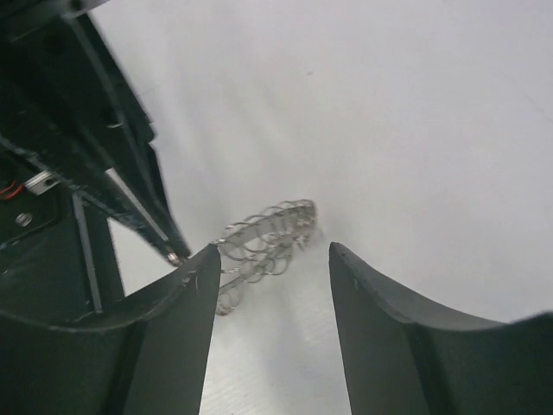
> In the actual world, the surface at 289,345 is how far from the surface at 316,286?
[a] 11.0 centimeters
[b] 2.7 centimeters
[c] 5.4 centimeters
c
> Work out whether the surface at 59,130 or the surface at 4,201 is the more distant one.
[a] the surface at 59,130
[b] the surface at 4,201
b
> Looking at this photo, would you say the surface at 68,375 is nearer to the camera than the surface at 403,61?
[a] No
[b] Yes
b
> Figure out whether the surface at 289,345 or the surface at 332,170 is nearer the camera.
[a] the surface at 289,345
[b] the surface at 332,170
a
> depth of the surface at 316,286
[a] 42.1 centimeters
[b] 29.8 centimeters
b
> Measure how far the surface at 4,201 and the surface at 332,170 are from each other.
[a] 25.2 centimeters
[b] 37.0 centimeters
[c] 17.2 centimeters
b
